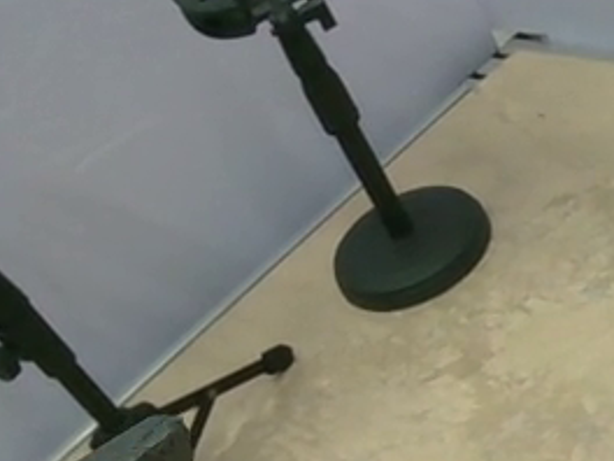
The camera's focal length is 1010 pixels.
**Find which of the surface at x=610, y=199 and the surface at x=594, y=427 lies farther from the camera.**
The surface at x=610, y=199.

**What distance is the surface at x=419, y=362 from the camera at? A rough figure will do. Write numbers in words.**
Five hundred ninety-four millimetres.

**How far does the surface at x=75, y=105 lie from the point of view of this shot? A rough figure will do. Write numbers in words.**
Seven hundred fifteen millimetres.

